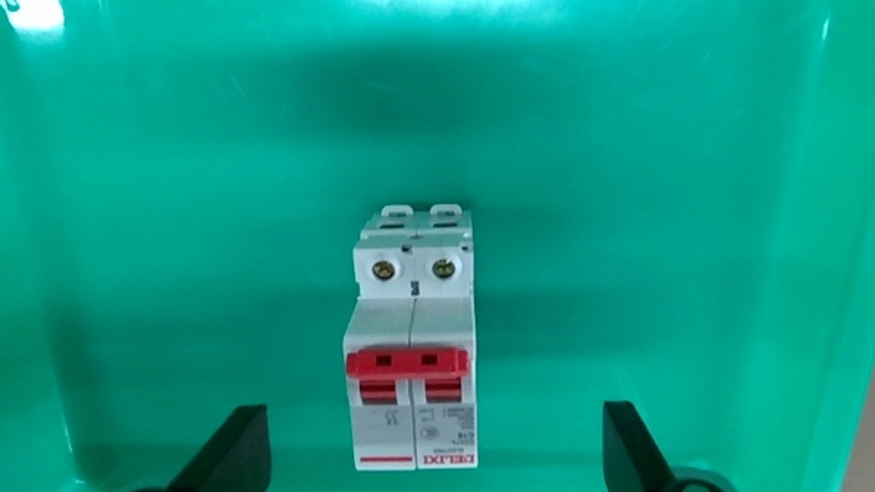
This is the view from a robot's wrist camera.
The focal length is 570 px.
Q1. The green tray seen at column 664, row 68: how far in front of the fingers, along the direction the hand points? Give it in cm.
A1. 4 centimetres

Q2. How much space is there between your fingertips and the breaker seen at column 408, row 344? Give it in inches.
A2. 1 inch

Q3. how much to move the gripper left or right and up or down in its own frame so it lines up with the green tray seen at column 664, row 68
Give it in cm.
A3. right: 8 centimetres and up: 10 centimetres

